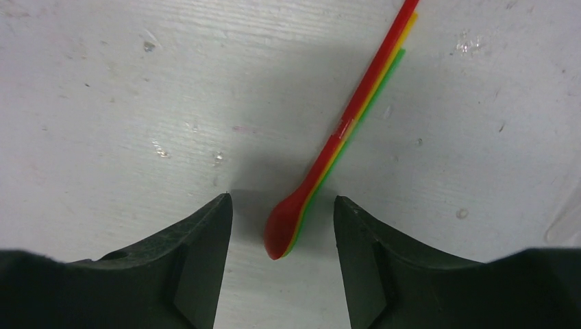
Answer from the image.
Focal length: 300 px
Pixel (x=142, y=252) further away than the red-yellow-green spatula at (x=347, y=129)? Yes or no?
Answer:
no
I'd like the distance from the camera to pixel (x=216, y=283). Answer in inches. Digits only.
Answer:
4.6
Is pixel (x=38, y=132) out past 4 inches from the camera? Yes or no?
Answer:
yes
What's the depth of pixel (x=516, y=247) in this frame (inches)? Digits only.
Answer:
6.2
